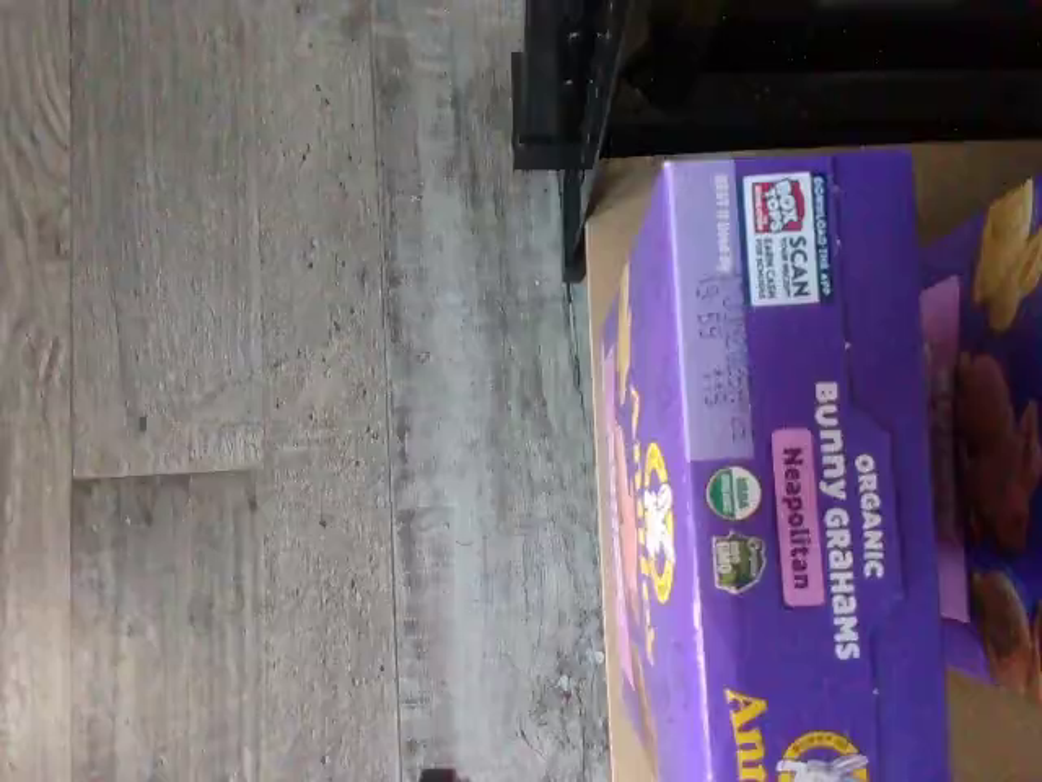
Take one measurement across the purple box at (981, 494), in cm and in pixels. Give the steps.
Real size ≈ 13.2 cm
Edges: (981, 215), (981, 675)
Size in pixels = 675 - 215 = 460 px
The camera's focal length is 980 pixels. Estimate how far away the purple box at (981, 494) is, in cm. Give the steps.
Depth = focal length × real size / size in pixels = 980 × 13.2 / 460 = 28.1 cm
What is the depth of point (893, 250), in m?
0.182
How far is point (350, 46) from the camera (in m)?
0.470
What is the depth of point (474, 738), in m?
0.435
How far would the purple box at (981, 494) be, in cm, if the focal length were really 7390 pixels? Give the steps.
Depth = focal length × real size / size in pixels = 7390 × 13.2 / 460 = 212.1 cm
